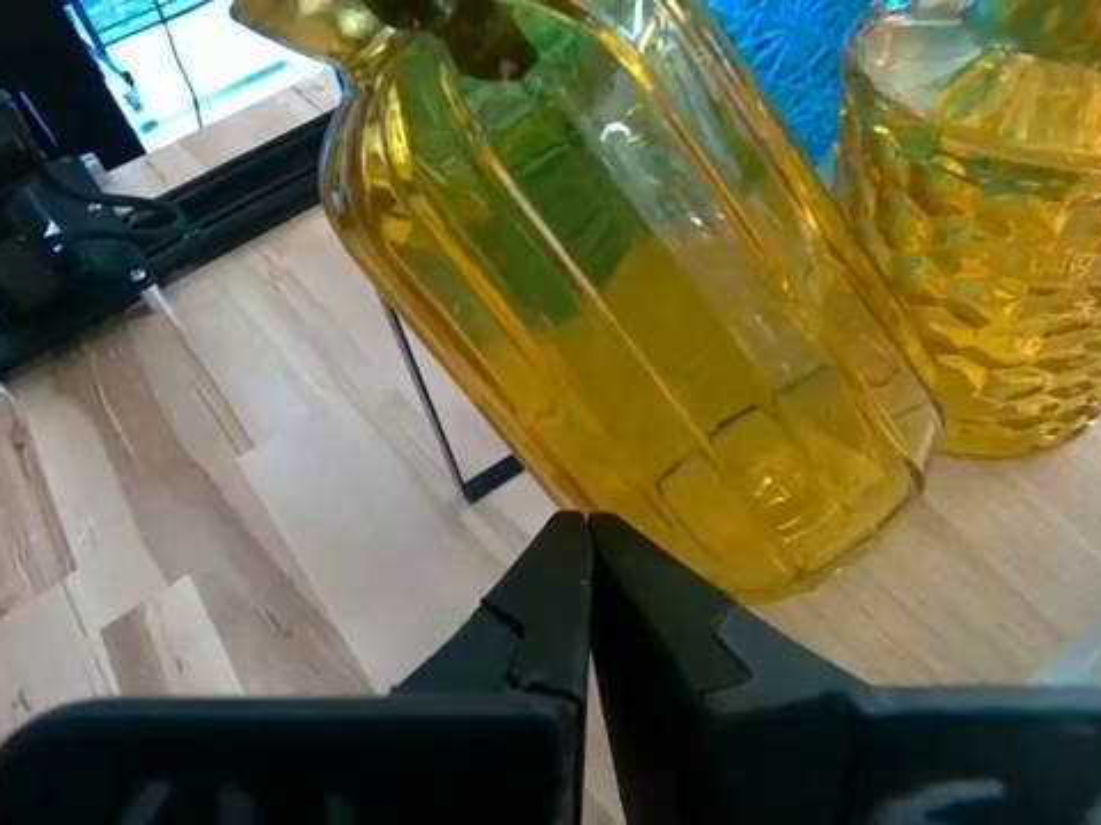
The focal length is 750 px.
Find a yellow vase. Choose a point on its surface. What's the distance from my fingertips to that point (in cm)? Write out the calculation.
Where the fingertips would meet: pixel (592, 539), depth ~ 10.9 cm
Yellow vase: pixel (581, 209), depth ~ 8.7 cm
Ahead = object depth - fingertip depth = 8.7 - 10.9 = -2.2 cm
Right of the fingertips ~ -0.3 cm
Down from the fingertips ~ -4.2 cm
Straight-line distance = sqrt(ahead**2 + right**2 + down**2) = sqrt((-2.2)**2 + (-0.3)**2 + (-4.2)**2) = 4.8 cm
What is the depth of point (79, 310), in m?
0.46
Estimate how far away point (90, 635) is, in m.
0.33
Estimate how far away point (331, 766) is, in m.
0.04
